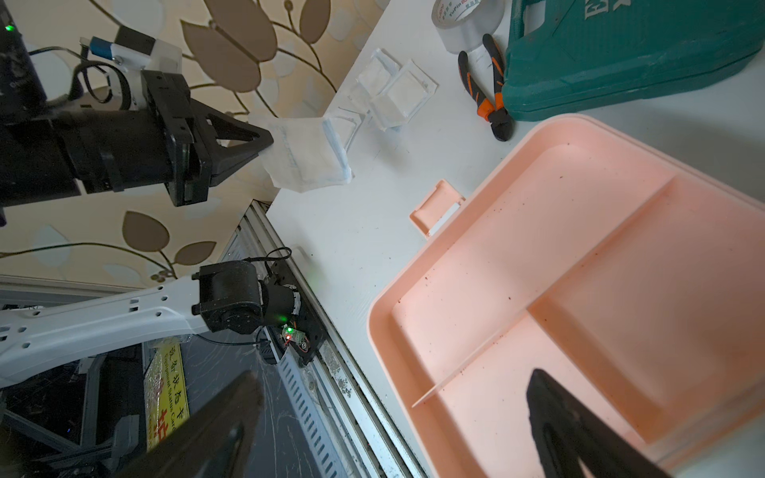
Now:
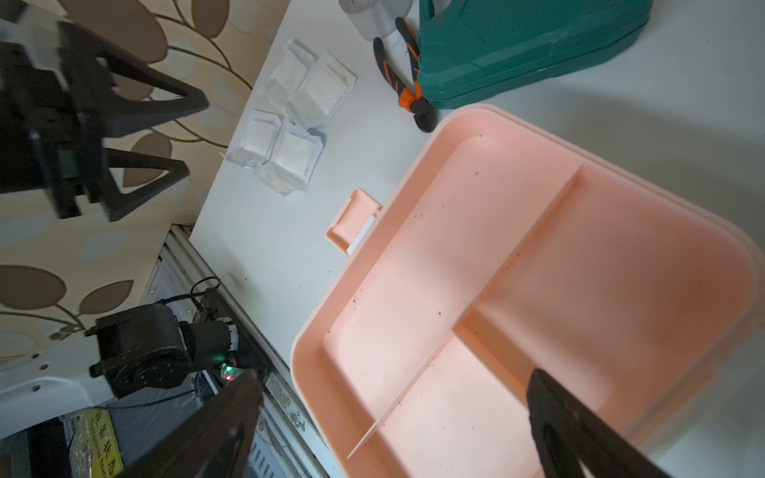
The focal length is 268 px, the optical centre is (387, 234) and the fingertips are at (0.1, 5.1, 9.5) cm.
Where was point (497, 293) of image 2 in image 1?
[571, 287]
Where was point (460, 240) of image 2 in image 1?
[537, 236]
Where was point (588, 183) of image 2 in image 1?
[679, 195]
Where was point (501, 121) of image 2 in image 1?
[595, 130]
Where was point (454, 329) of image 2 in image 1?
[527, 311]
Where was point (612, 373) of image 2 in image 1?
[683, 375]
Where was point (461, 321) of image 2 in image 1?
[530, 307]
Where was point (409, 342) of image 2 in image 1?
[476, 320]
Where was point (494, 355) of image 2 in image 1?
[561, 343]
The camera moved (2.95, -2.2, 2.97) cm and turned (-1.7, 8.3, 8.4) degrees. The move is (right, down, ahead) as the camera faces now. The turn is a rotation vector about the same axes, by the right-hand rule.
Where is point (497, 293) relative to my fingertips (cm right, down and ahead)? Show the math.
Match in image 1: (571, 287)
Lens distortion: small
Corrected for the turn = (571, 287) rotated by (1.7, -8.3, -8.4) degrees = (523, 252)
Shift in y = 252 - 293 = -41 px
Pixels from centre = 252 - 234 = 18 px
Depth = (focal length * move down - pixels from centre * move ahead) / shift = (268 * (-2.2) - 18 * 2.97) / (-41) = (-589.6 - 53.46) / (-41) = -643.06 / (-41) = 15.7 cm
Right of the camera ~ 6.4 cm
Down from the camera ~ 3.2 cm
Offset = (right, down, depth) - fingertips = (6.4, 3.2, 15.7) - (0.1, 5.1, 9.5) = (6.3, -1.9, 6.2) cm
If I closed now, would that point be between the fingertips? no
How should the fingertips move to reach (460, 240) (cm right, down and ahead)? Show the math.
Match in image 1: (537, 236)
Lens distortion: small
Corrected for the turn = (537, 236) rotated by (1.7, -8.3, -8.4) degrees = (488, 210)
Shift in y = 210 - 240 = -30 px
Pixels from centre = 210 - 234 = -24 px
Depth = (focal length * move down - pixels from centre * move ahead) / shift = (268 * (-2.2) - (-24) * 2.97) / (-30) = (-589.6 - (-71.28)) / (-30) = -518.32 / (-30) = 17.3 cm
Right of the camera = (x - centre x) * depth / focal length = (460 - 387) * 17.3 / 268 = 4.7 cm
Down from the camera = (y - centre y) * depth / focal length = (240 - 234) * 17.3 / 268 = 0.4 cm
Offset = (right, down, depth) - fingertips = (4.7, 0.4, 17.3) - (0.1, 5.1, 9.5) = (4.6, -4.7, 7.8) cm
If I closed now, would that point be between the fingertips? no
